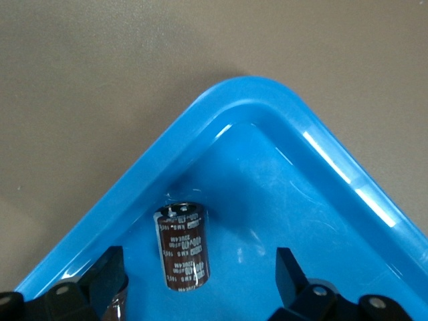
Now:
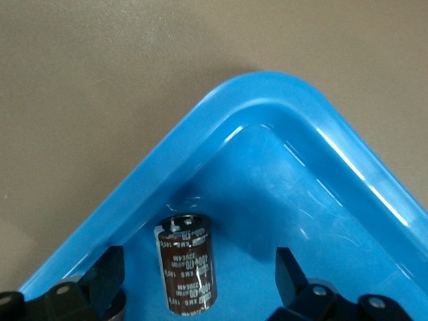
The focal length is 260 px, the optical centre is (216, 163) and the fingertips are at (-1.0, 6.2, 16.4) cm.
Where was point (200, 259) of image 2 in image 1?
[194, 240]
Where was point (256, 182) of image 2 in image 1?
[244, 174]
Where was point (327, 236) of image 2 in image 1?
[308, 221]
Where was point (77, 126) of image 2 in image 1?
[84, 124]
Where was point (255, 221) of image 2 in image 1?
[244, 208]
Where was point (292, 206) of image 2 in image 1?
[276, 195]
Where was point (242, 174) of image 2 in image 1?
[232, 166]
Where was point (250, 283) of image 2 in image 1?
[240, 264]
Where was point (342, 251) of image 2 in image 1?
[321, 235]
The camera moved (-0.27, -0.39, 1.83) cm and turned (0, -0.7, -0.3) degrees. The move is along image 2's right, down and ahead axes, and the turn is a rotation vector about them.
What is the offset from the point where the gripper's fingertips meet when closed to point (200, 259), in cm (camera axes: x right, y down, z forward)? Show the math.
Match in image 1: (194, 240)
Lens distortion: small
With the camera's turn undone = (194, 240) rotated by (0, 0.7, 0.3) degrees = (197, 240)
Disparity in y = 240 − 259 = -19 px
Pixels from centre = 240 − 163 = 77 px
Depth = (focal length × move down − pixels from centre × move ahead) ÷ disparity = (260 × (-0.39) − 77 × 1.83) ÷ (-19) = (-101.4 − 140.91) ÷ (-19) = -242.31 ÷ (-19) = 12.8 cm
Right of the camera = (x − centre x) × depth ÷ focal length = (200 − 216) × 12.8 ÷ 260 = -0.8 cm
Down from the camera = (y − centre y) × depth ÷ focal length = (259 − 163) × 12.8 ÷ 260 = 4.7 cm
From the fingertips = (right, down, depth) − fingertips = (-0.8, 4.7, 12.8) − (-1.0, 6.2, 16.4) = (0.2, -1.5, -3.6) cm
Is that point where the fingertips would close? no
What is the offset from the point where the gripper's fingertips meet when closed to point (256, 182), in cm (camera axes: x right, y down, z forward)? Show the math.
Match in image 1: (244, 174)
Lens distortion: small
With the camera's turn undone = (244, 174) rotated by (0, 0.7, 0.3) degrees = (247, 174)
Disparity in x = 247 − 256 = -9 px, too small to triangulate
Depth ≈ 14.7 cm
Right of the camera = (x − centre x) × depth ÷ focal length = (256 − 216) × 14.7 ÷ 260 = 2.3 cm
Down from the camera = (y − centre y) × depth ÷ focal length = (182 − 163) × 14.7 ÷ 260 = 1.1 cm
From the fingertips = (right, down, depth) − fingertips = (2.3, 1.1, 14.7) − (-1.0, 6.2, 16.4) = (3.3, -5.1, -1.7) cm
Is that point where the fingertips would close? no
